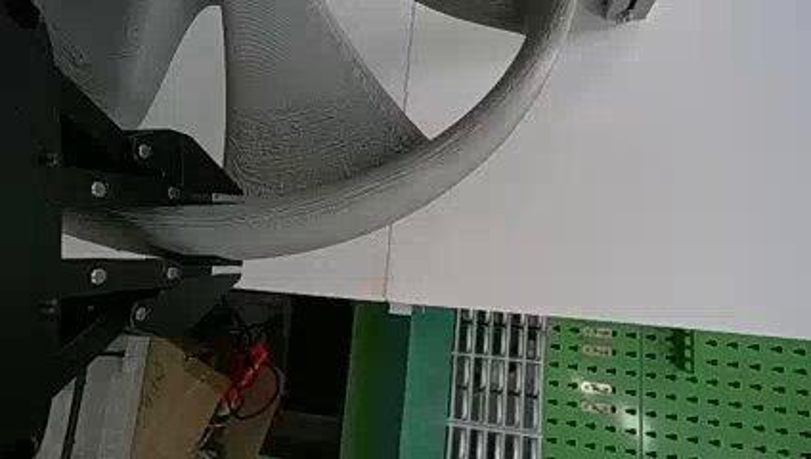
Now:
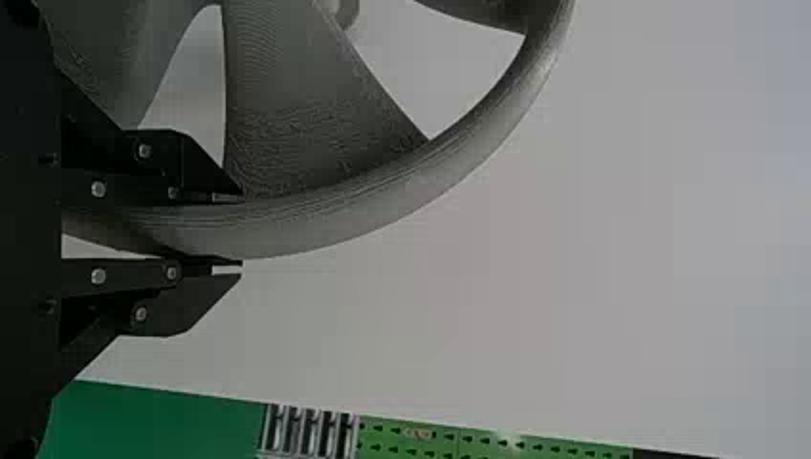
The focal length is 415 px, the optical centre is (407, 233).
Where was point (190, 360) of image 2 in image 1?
[545, 286]
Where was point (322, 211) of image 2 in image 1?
moved
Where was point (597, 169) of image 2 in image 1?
out of view
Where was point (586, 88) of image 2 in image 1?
out of view
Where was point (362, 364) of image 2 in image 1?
[718, 282]
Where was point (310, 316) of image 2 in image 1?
[655, 240]
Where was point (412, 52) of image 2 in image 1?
out of view
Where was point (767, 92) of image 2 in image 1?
out of view
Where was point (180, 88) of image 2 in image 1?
[487, 46]
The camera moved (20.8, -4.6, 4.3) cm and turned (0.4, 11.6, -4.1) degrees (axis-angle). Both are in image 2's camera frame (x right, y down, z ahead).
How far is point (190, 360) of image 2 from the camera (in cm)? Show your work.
Match in image 1: (545, 286)
Lens distortion: small
Corrected for the turn = (545, 286) rotated by (-0.4, -11.6, 4.1) degrees = (453, 293)
Parallax in x = 453 - 190 = 263 px
Pixels from centre = 453 - 407 = 46 px
Depth = (focal length * move right - pixels from centre * move ahead) / parallax = (415 * 20.8 - 46 * 4.3) / 263 = (8632 - 197.8) / 263 = 8434.2 / 263 = 32.1 cm
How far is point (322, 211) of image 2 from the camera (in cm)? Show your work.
Match in image 1: it moved, so can't triangulate
Depth by eye ≈ 12.2 cm
